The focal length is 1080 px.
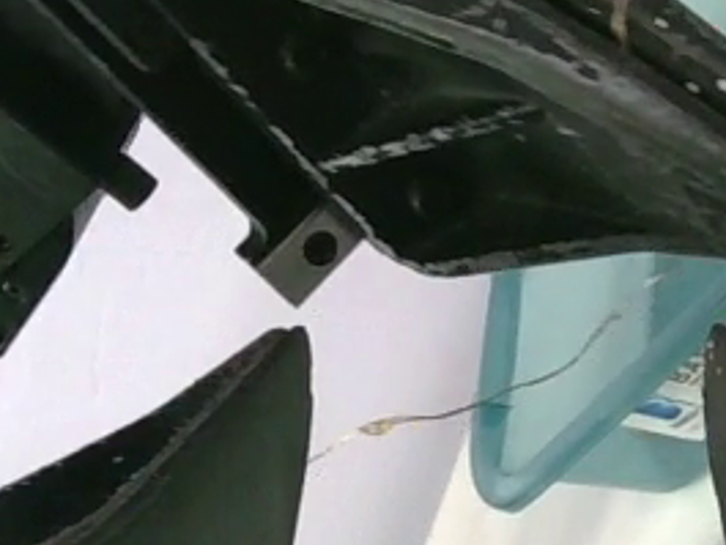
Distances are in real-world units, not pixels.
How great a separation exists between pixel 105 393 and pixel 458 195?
0.732 meters

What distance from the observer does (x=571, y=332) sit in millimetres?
560

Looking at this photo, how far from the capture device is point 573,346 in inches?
21.86

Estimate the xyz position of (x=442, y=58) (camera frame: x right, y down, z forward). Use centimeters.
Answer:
(1.0, -2.8, 13.9)

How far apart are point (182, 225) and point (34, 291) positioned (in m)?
0.571

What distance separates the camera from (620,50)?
116 mm

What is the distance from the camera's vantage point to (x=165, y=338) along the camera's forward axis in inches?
33.54

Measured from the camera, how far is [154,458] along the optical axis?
0.100 metres

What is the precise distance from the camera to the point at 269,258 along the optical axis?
0.179 metres

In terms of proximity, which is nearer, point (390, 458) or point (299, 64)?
point (299, 64)

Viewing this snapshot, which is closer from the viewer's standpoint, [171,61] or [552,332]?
[171,61]

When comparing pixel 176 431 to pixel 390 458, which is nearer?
pixel 176 431

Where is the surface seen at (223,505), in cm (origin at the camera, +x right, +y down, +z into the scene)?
(-1.3, 2.2, 10.6)

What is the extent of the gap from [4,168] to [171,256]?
0.599 m

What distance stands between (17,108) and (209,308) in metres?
0.615

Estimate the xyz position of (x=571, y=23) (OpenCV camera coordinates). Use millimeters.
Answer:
(23, -28, 118)

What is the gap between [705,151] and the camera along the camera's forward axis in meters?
0.108

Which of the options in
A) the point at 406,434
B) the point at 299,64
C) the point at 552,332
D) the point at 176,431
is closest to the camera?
the point at 176,431

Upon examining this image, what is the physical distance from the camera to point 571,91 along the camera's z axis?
116 millimetres

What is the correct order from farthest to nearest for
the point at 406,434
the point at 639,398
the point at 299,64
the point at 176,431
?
the point at 406,434, the point at 639,398, the point at 299,64, the point at 176,431

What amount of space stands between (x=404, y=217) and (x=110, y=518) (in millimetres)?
90

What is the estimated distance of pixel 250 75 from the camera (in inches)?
6.24
